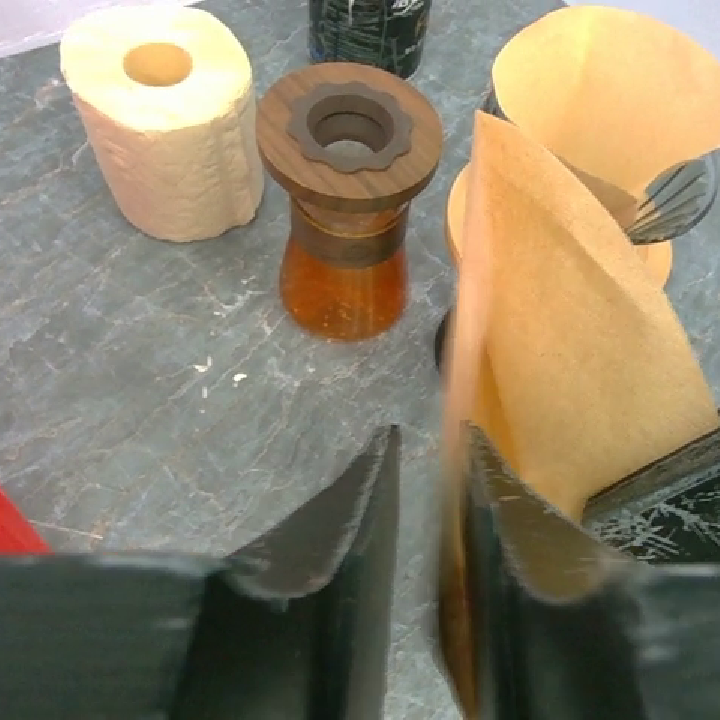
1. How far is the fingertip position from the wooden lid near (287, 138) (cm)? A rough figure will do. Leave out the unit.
24
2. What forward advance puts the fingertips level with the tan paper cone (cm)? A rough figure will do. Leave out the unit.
21
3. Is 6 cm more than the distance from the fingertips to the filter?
Yes
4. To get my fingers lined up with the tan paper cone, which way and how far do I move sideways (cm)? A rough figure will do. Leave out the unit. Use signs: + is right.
9
